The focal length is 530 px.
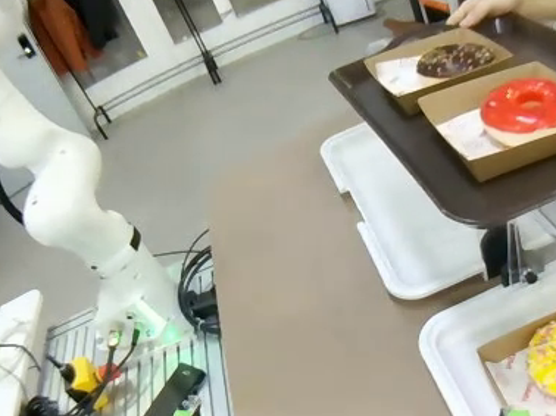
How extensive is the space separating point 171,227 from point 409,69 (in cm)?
223.6

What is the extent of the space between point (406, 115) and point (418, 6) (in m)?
3.374

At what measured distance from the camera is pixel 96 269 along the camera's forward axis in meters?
0.936

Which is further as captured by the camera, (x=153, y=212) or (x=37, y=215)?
(x=153, y=212)

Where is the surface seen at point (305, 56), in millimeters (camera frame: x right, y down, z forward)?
(186, -1119, 3822)

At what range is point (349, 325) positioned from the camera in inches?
26.61

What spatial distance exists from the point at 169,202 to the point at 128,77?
1.788 meters

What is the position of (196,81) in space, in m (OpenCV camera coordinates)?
(-0.681, -1.052, 4.312)

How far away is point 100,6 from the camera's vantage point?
12.608 feet

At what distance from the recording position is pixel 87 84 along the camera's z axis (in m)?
4.108

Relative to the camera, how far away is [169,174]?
10.488ft

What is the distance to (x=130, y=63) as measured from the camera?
4.169 meters

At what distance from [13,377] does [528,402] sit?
0.935 m

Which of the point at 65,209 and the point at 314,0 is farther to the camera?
the point at 314,0

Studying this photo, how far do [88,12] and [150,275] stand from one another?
3.525 m

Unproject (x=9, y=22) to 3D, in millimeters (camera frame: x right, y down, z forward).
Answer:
(-392, -277, 681)

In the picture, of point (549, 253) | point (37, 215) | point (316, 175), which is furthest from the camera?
point (316, 175)

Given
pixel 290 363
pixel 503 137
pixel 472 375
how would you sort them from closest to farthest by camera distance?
pixel 503 137 → pixel 472 375 → pixel 290 363

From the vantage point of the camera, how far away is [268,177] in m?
1.033

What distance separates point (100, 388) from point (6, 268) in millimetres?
2642

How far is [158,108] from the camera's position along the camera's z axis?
13.792 feet

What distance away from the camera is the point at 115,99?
14.051 ft

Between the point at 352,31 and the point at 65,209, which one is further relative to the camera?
the point at 352,31
